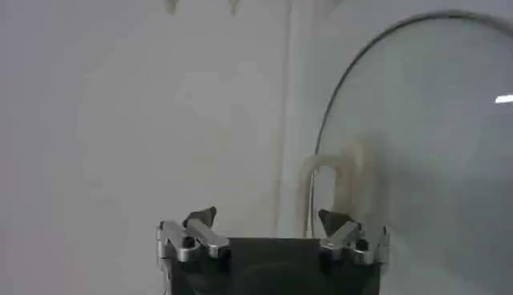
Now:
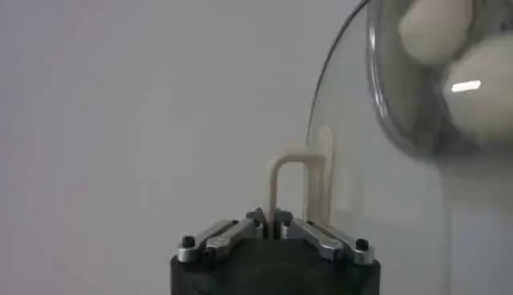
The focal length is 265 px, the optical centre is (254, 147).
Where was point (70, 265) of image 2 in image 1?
out of view
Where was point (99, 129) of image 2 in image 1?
out of view
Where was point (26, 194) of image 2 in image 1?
out of view
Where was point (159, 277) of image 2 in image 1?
out of view
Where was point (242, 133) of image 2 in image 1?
[83, 30]
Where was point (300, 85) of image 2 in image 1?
out of view
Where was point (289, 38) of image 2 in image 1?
out of view
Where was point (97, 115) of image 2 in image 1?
out of view
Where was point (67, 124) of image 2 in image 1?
out of view
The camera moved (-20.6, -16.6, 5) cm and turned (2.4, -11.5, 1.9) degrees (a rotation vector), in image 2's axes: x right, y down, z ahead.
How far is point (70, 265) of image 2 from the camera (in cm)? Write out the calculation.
In image 1: out of view, so can't triangulate
Depth by eye ≈ 57.8 cm
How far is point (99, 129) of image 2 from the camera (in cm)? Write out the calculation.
In image 1: out of view, so can't triangulate
Depth by eye ≈ 54.8 cm
